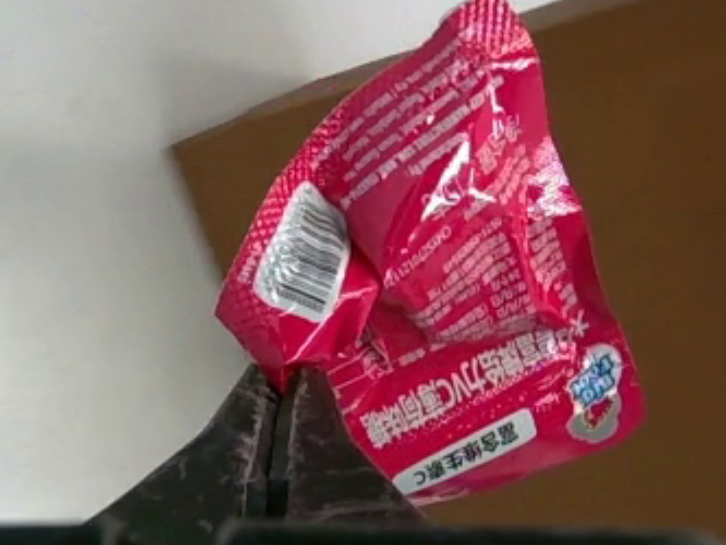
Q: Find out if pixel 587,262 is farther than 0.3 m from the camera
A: No.
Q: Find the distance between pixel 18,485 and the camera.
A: 0.321 m.
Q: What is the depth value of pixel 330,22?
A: 0.477 m.
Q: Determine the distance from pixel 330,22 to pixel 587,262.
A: 0.349 m.
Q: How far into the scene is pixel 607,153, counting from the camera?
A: 0.264 m.
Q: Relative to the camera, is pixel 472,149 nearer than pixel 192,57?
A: Yes.
